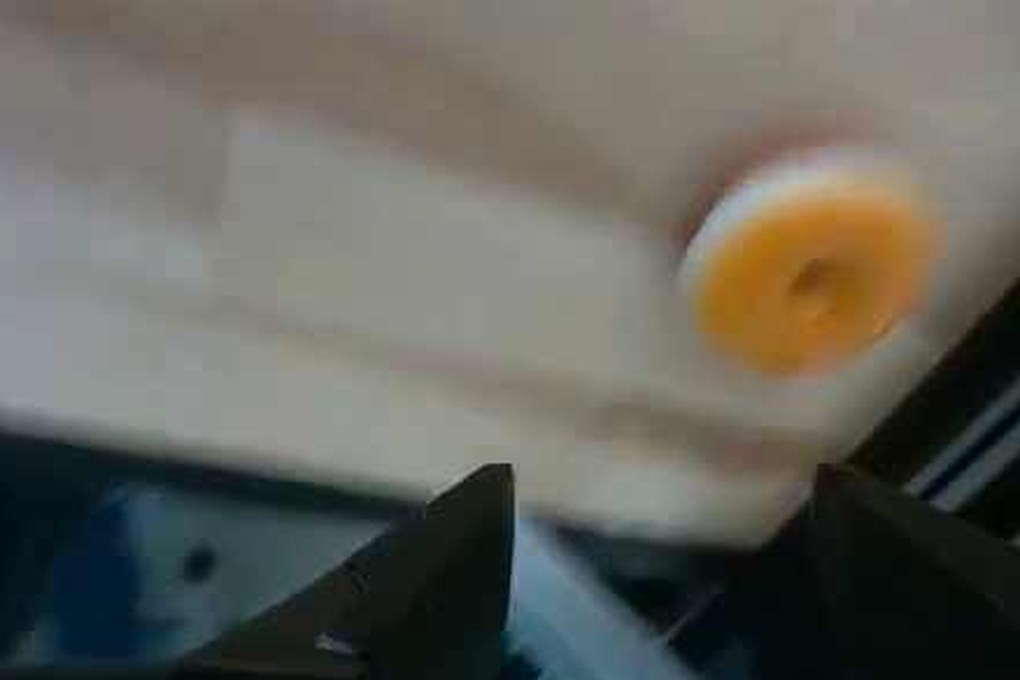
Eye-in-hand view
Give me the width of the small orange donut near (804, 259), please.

5.5 centimetres

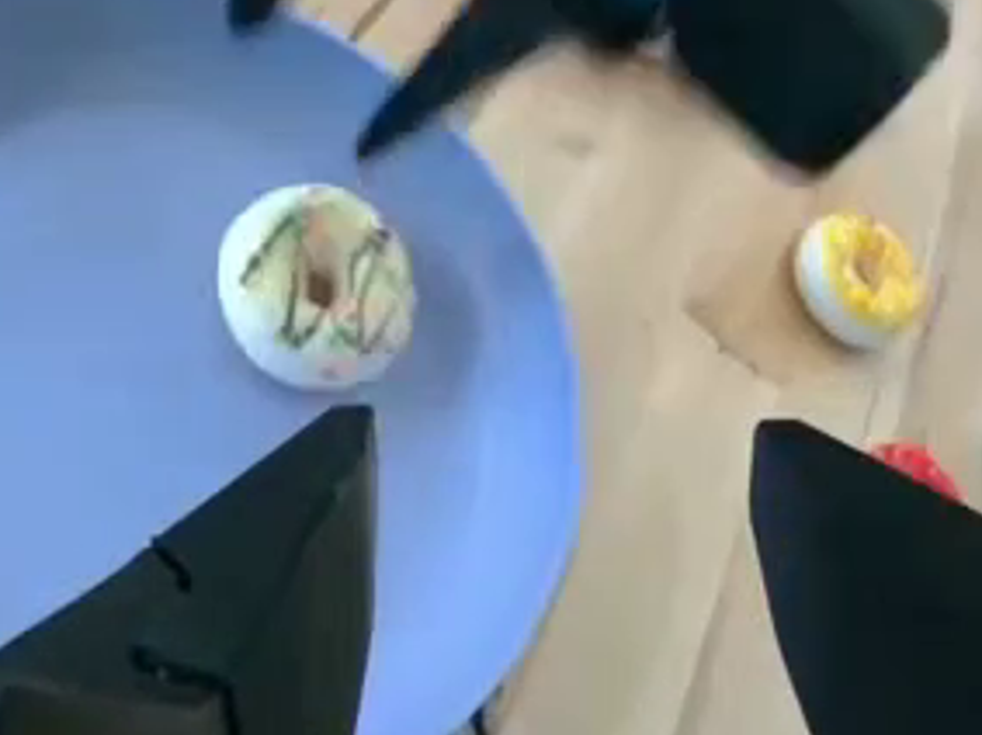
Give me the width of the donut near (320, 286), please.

4.8 centimetres

